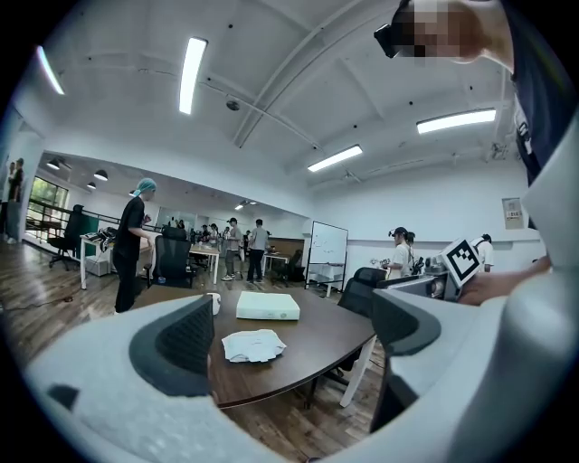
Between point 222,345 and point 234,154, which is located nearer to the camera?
point 222,345

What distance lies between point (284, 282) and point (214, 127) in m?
4.54

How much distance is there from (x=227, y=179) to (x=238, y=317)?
3.17m

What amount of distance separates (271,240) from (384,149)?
5164 millimetres

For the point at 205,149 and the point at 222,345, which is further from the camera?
the point at 205,149

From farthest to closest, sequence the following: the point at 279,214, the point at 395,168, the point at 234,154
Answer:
the point at 279,214
the point at 234,154
the point at 395,168

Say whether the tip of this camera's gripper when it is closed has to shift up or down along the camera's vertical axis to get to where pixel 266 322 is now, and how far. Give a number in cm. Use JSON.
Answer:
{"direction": "down", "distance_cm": 41.3}

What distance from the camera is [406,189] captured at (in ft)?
8.39

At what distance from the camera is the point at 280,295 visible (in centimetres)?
85.4

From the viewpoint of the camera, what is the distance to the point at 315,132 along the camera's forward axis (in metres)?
2.53

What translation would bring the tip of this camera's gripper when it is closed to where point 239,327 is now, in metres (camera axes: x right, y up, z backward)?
(-0.250, -0.388, -0.400)

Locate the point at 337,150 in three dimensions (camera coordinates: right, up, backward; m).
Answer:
(1.031, 1.838, -2.832)

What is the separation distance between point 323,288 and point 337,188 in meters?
3.10

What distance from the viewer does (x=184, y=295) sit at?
658 millimetres

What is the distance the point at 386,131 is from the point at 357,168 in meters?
1.28

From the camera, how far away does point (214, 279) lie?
2.77 m

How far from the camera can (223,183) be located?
291.9 centimetres

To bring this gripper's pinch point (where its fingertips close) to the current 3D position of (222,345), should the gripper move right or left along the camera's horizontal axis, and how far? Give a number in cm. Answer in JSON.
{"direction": "left", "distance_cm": 26.6}

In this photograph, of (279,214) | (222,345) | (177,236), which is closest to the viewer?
(222,345)

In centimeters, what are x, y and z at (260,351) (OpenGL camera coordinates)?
(-11.1, -40.6, -35.8)

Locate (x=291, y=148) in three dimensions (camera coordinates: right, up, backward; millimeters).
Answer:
(-43, 2047, -3157)

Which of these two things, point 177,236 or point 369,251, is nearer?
point 177,236

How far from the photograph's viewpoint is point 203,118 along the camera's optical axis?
2.24 meters

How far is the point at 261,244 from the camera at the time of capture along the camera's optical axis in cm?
363.1

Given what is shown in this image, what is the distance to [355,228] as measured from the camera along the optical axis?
3444 millimetres

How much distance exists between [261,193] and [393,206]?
3305mm

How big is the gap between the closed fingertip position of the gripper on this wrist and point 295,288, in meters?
1.23
